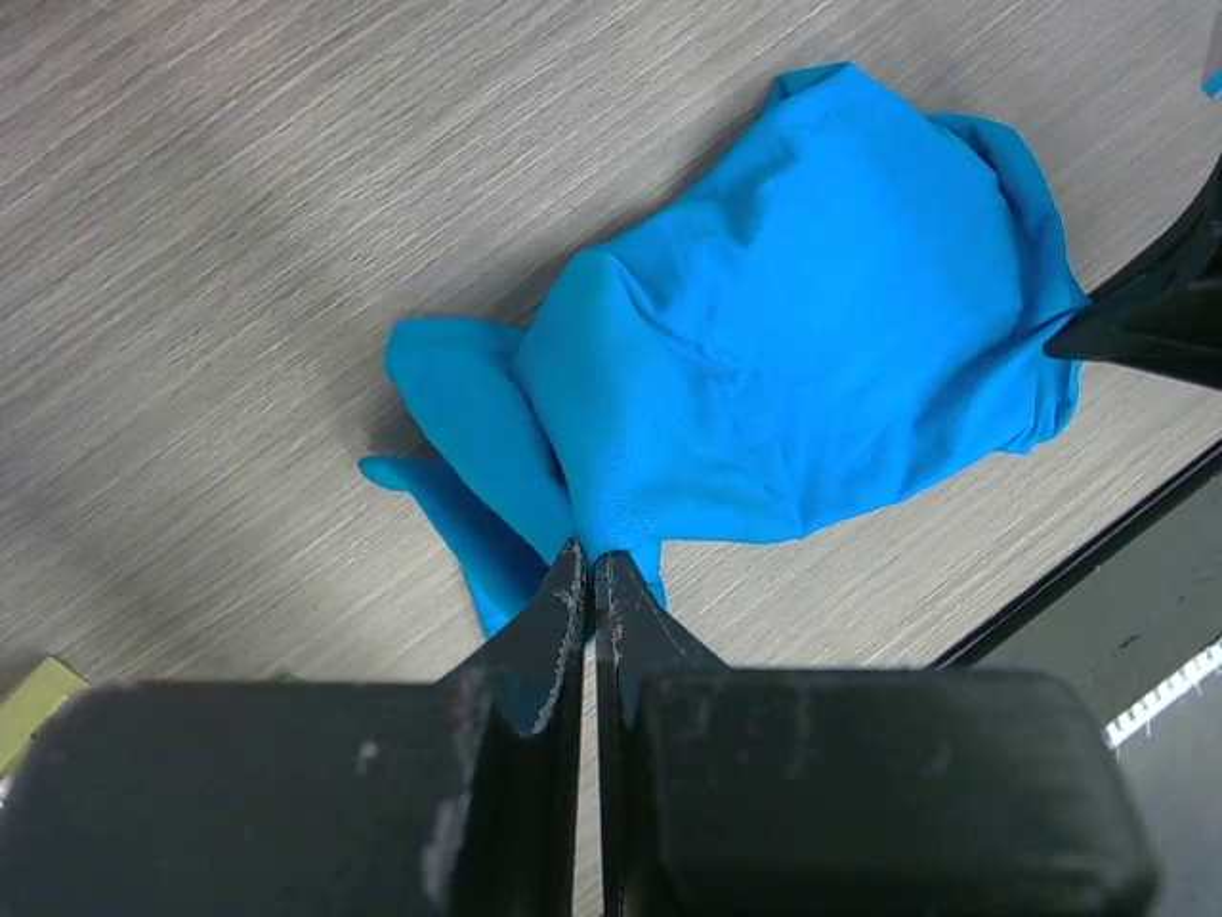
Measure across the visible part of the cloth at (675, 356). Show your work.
Actual size ≈ 32.7 cm
Opposite edges: (373, 479), (1052, 204)
Size in pixels = √((1052 - 373)² + (479 - 204)²) = 733 px
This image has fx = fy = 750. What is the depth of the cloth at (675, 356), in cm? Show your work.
Depth = focal length × actual size / size in pixels = 750 × 32.7 / 733 = 33.5 cm
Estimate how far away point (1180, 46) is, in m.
0.377
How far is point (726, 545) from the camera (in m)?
0.382
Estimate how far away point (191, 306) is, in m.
0.298
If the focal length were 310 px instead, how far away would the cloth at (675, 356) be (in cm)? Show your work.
Depth = focal length × actual size / size in pixels = 310 × 32.7 / 733 = 13.8 cm
